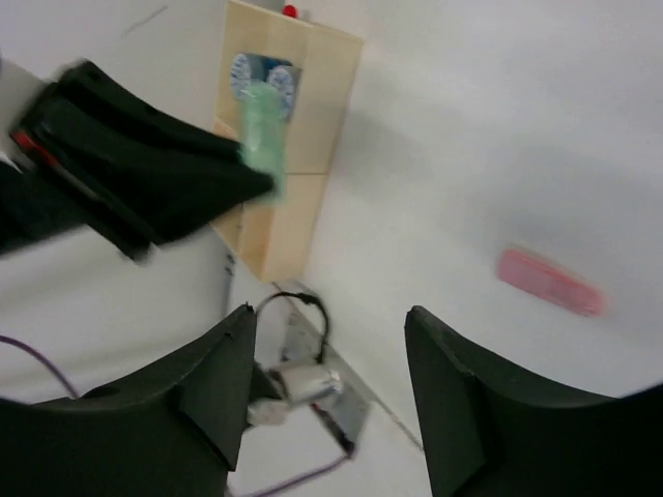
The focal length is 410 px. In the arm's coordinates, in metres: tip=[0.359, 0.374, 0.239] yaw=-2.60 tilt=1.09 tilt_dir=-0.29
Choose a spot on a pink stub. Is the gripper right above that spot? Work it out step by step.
Pink stub: pixel (523, 269)
Spot straight below the gripper: (597, 253)
Offset right in the picture ~ -0.051 m
Offset up in the picture ~ -0.018 m
Picture right, in the arm's axes = (cos(yaw), sin(yaw)) = (cos(-2.60), sin(-2.60)) = (-0.857, -0.516)
Picture up, in the arm's axes = (-sin(yaw), cos(yaw)) = (0.516, -0.857)
Move = offset right * picture right + offset up * picture up = -0.051 * (-0.857, -0.516) + (-0.018) * (0.516, -0.857) = (0.034, 0.042) m
Target = tip + move = (0.359, 0.374) + (0.034, 0.042) = (0.393, 0.416) m
Distance to move = sqrt(0.034**2 + 0.042**2) = 0.054 m
Lined up (within 0.02 m)? 0.054 >= 0.02, so no
